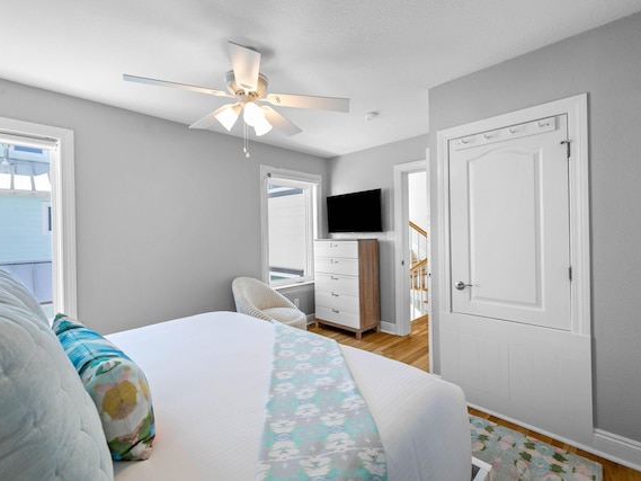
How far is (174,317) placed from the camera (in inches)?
124

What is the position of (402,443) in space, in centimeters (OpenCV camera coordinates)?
(26, 65, 97)

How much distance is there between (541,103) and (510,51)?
398mm

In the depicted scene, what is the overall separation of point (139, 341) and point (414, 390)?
152 centimetres

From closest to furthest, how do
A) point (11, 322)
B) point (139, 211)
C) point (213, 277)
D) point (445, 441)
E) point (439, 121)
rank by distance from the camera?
1. point (11, 322)
2. point (445, 441)
3. point (439, 121)
4. point (139, 211)
5. point (213, 277)

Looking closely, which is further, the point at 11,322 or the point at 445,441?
the point at 445,441

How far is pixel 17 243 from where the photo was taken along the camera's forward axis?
8.23ft

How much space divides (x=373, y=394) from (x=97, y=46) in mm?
2484

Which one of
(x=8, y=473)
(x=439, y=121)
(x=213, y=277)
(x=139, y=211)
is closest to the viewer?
(x=8, y=473)

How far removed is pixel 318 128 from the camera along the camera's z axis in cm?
343

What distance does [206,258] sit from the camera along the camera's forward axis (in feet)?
11.2

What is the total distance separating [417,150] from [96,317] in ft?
12.3

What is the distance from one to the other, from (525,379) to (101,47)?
3466mm

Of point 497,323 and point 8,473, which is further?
point 497,323

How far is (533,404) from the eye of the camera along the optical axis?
6.62 feet

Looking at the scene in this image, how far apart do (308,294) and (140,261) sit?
2263mm

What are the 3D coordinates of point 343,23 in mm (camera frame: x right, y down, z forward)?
(130, -1223, 1724)

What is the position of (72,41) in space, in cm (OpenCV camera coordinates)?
(-147, -118, 185)

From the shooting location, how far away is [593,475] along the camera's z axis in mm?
1618

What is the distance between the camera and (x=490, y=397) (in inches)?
87.1

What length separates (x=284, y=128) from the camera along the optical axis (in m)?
2.22

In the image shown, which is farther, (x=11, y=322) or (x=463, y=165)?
(x=463, y=165)

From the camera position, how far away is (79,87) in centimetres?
241
